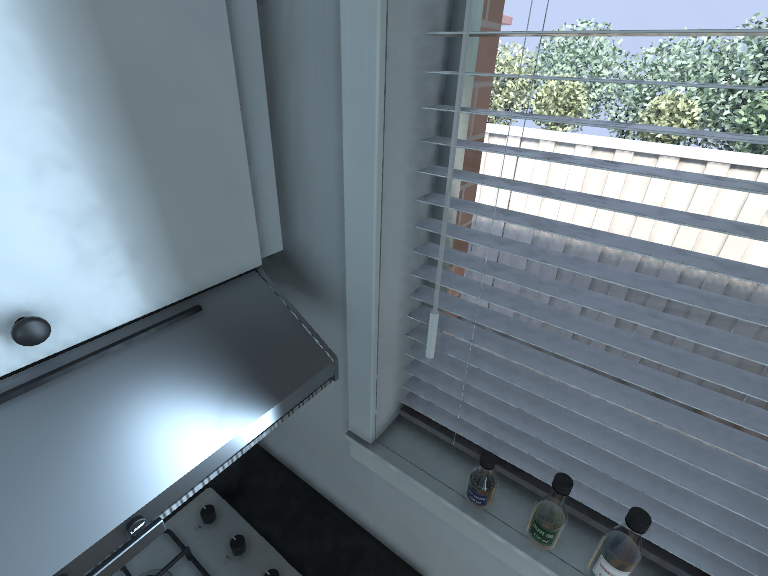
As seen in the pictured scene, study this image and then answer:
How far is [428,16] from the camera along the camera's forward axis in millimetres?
504

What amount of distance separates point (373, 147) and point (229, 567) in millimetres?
965

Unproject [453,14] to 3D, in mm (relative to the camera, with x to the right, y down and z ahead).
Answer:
(96, -377, 542)

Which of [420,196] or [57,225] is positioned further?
[420,196]

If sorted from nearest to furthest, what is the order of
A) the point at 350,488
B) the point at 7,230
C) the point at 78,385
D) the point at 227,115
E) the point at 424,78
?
the point at 7,230, the point at 78,385, the point at 227,115, the point at 424,78, the point at 350,488

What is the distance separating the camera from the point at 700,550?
22.63 inches

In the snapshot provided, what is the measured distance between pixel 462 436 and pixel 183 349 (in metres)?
0.543

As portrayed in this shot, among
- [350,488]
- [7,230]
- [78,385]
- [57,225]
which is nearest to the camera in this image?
[7,230]

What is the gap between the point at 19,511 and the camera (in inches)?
12.86

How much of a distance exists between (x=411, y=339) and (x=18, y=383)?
0.576 metres

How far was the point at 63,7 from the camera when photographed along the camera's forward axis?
1.060 ft

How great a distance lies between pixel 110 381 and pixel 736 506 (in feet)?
2.496

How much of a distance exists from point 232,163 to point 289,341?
0.786ft

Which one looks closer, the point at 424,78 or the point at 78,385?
the point at 78,385

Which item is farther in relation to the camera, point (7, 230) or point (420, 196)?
point (420, 196)

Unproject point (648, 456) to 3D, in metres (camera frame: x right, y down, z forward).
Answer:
(0.377, 0.240, 0.562)

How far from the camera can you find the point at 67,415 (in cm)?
37.8

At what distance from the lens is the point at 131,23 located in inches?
14.30

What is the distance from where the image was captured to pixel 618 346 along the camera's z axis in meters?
0.504

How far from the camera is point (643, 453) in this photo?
0.566 metres

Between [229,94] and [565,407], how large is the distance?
615 mm

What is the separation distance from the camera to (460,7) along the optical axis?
534 mm

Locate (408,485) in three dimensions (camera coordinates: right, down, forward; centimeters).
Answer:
(4.8, 38.4, 76.6)
